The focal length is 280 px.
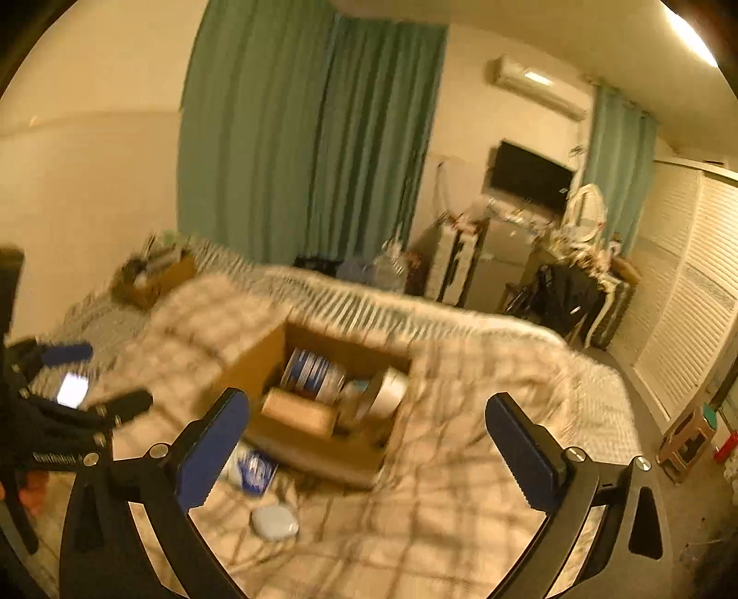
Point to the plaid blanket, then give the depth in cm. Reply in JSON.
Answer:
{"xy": [461, 483], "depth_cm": 27.7}

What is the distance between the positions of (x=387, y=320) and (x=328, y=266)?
6.138ft

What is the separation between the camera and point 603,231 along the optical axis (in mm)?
1857

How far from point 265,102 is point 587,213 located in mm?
2589

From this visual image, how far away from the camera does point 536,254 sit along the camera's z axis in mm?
1962

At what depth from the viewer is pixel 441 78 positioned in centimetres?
168.7

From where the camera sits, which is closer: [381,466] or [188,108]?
[381,466]

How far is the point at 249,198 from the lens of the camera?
4.657 ft

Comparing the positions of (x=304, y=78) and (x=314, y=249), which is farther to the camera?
(x=314, y=249)

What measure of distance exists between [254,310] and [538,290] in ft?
4.50

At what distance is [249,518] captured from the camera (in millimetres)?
243

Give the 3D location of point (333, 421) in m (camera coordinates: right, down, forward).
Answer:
(-0.050, 0.157, 0.374)

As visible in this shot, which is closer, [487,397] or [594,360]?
[487,397]

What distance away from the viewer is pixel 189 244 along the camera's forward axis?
0.79 m

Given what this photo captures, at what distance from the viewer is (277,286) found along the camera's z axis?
0.68 m

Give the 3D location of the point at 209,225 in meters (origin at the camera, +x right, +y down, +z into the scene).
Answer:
(-0.744, -0.391, 1.141)

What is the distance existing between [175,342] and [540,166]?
2.54m

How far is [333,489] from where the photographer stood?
1.000ft
